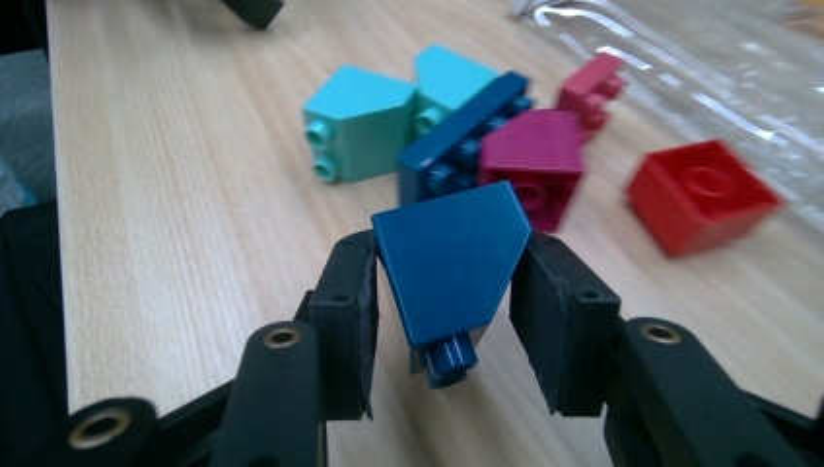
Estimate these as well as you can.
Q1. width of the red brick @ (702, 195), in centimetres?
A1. 3.7 centimetres.

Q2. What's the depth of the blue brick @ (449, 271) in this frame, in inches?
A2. 3.3 inches.

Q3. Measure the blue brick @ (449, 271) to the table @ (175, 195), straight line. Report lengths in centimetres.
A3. 12.6 centimetres.

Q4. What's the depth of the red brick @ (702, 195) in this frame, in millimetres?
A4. 136 millimetres.

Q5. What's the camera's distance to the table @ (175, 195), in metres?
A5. 0.160 metres.

